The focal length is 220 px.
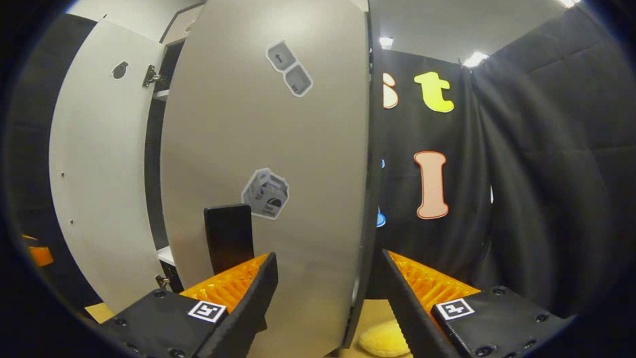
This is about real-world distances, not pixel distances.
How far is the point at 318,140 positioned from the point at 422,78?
0.992m

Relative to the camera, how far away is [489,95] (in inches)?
29.41

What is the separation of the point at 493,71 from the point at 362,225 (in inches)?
44.96

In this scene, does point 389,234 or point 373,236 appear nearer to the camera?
point 373,236

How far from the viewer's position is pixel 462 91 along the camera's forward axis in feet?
2.924

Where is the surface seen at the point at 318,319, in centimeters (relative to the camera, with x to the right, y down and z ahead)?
(-0.3, 28.4, 30.4)

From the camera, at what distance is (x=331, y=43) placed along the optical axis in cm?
24.6

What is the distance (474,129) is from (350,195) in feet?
3.286

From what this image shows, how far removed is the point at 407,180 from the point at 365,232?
602 millimetres

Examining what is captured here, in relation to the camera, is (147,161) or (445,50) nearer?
(147,161)

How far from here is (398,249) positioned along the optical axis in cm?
81.3

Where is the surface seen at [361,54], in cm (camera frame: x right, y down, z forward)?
(6.4, -20.9, 26.2)

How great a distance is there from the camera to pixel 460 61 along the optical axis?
0.917 m

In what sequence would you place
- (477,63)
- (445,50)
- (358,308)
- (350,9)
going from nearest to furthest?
(350,9)
(358,308)
(477,63)
(445,50)

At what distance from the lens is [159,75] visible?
1.172ft

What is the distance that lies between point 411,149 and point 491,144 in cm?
45.2

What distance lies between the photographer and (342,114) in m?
0.264

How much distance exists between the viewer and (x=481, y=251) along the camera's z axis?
0.761 m

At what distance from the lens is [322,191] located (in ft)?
0.879

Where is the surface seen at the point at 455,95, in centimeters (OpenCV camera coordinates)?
(73.7, -49.6, 88.8)

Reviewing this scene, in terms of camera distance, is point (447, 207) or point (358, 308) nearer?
point (358, 308)

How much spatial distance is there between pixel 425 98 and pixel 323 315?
3.444 feet

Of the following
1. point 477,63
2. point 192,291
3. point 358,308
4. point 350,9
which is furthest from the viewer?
point 477,63
